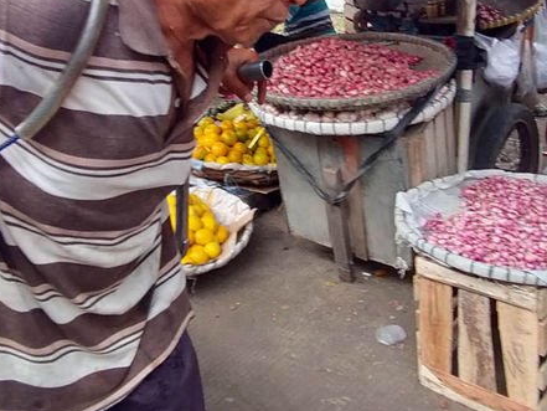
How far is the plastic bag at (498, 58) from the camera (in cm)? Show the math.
Edges: (506, 37), (506, 89)
True span ≈ 29.9 cm
Apparent span = 89 − 37 = 52 px
Focal length ≈ 690 px
Distance = focal length × true span / apparent span = 690 × 29.9 / 52 = 396.8 cm
